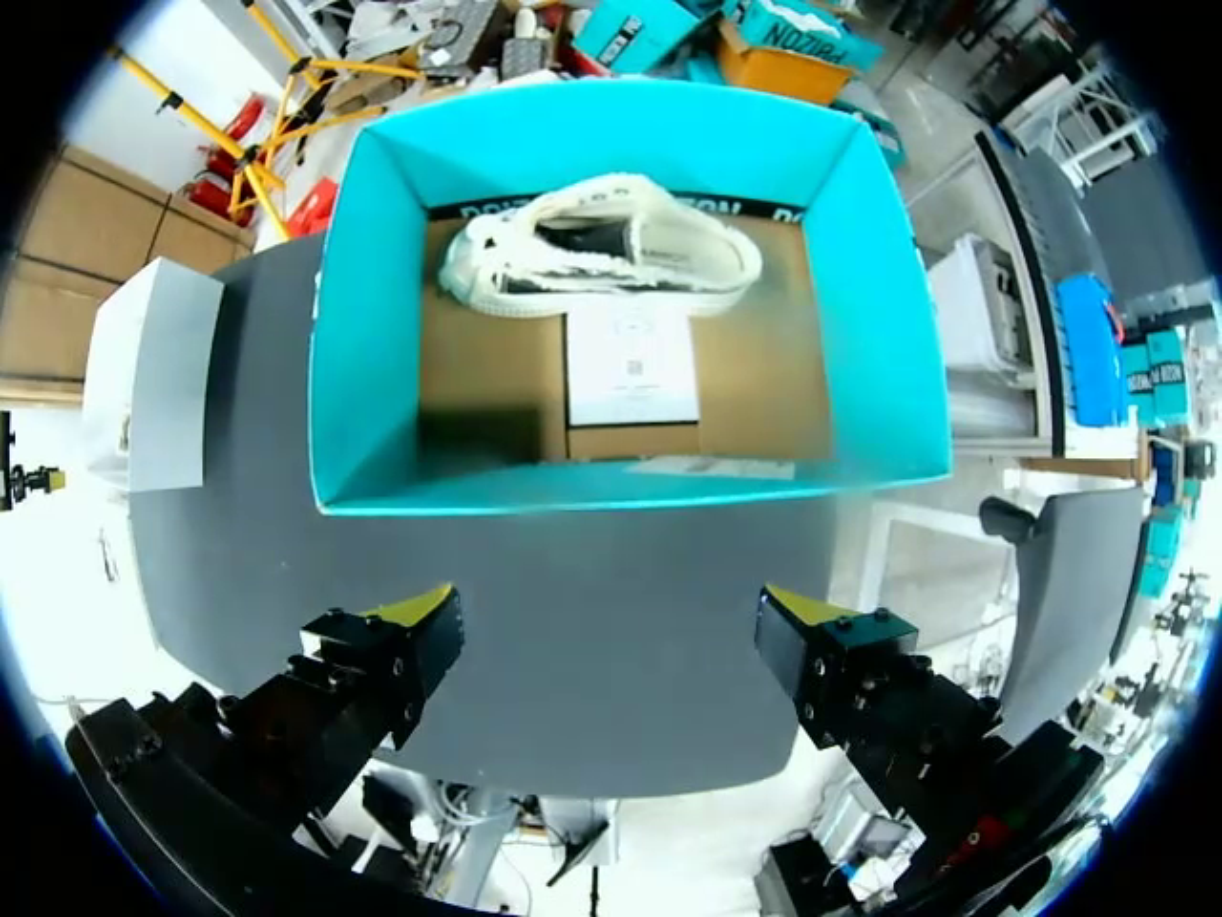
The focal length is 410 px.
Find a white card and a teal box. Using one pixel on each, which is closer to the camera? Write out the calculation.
White card: pixel (631, 354), depth: about 34.9 cm
Teal box: pixel (417, 163), depth: about 24.8 cm
Comparison: 24.8 < 34.9
Closer: teal box
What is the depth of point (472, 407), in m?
0.345
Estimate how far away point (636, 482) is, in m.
0.238
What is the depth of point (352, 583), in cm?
34.8
